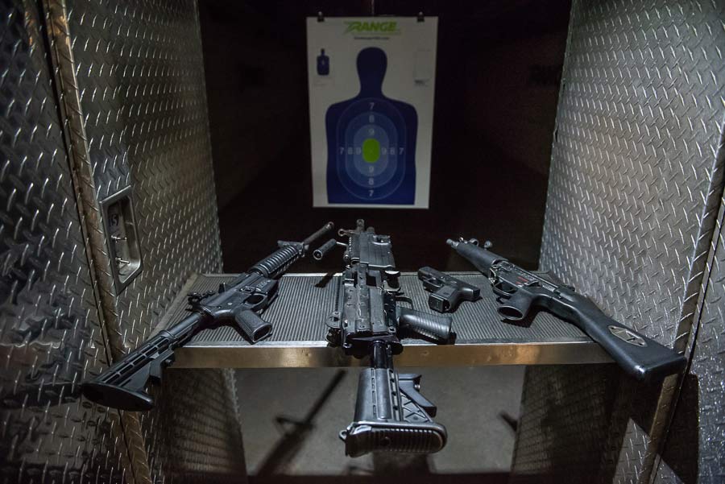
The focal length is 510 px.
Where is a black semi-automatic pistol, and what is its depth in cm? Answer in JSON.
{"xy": [446, 290], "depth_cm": 117.9}
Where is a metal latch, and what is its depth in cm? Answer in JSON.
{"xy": [122, 237], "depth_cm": 95.8}
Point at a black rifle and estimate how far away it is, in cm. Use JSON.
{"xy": [203, 316], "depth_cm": 104.3}
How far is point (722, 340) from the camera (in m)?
0.870
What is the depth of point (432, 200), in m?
1.445
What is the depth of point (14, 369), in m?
0.712
